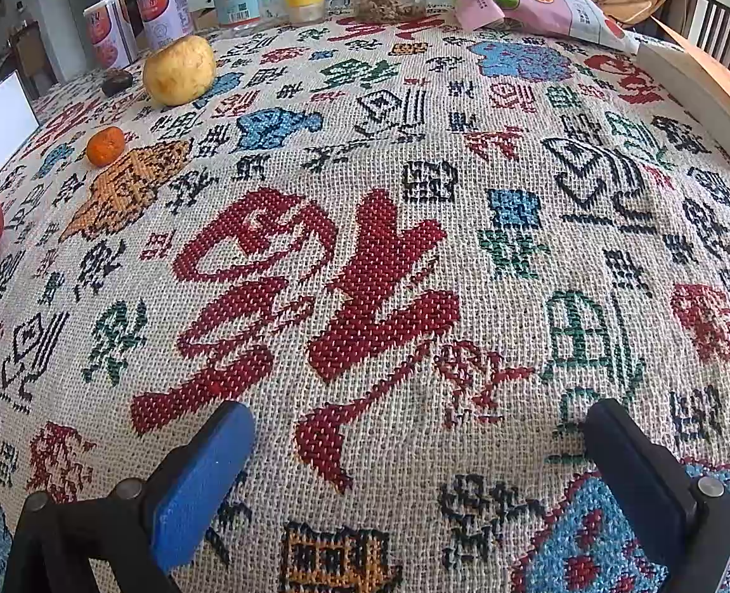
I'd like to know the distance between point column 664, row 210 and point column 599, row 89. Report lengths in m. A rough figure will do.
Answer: A straight line from point column 664, row 210 to point column 599, row 89 would be 0.15 m long.
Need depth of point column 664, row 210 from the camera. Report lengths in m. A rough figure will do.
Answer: Looking through the camera, point column 664, row 210 is about 0.14 m away.
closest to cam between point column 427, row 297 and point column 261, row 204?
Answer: Of point column 427, row 297 and point column 261, row 204, the camera is closer to point column 427, row 297.
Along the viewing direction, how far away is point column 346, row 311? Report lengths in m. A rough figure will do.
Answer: Looking through the camera, point column 346, row 311 is about 0.14 m away.
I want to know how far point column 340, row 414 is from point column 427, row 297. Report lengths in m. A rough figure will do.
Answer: The real-world distance between point column 340, row 414 and point column 427, row 297 is approximately 0.05 m.
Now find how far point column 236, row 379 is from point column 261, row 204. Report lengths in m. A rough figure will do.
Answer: Measured in 3D, the distance from point column 261, row 204 to point column 236, row 379 is 0.09 m.
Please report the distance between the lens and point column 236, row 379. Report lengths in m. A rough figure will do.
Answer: From the viewpoint of this photo, point column 236, row 379 is 0.13 m away.
